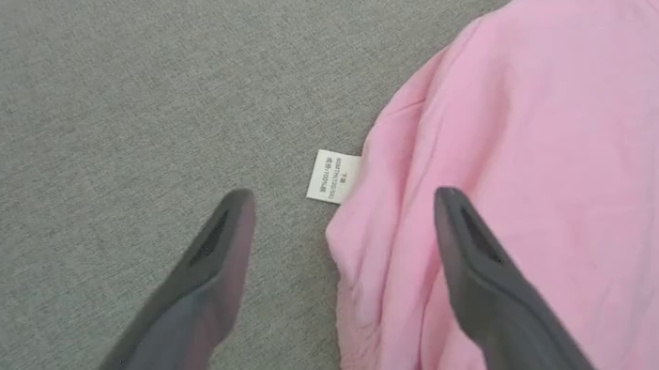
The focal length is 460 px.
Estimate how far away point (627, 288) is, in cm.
18.9
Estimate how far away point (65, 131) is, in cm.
22.7
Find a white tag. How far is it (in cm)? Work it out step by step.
Location: (335, 177)
Endpoints: (328, 202), (338, 153)
Size in the image = sqrt((338 - 328)^2 + (202 - 153)^2) = 50 px
Real size: about 2.6 cm
Distance from the camera = focal length * real size / size in the image = 460 * 2.6 / 50 = 23.9 cm
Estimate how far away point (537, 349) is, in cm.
6.6
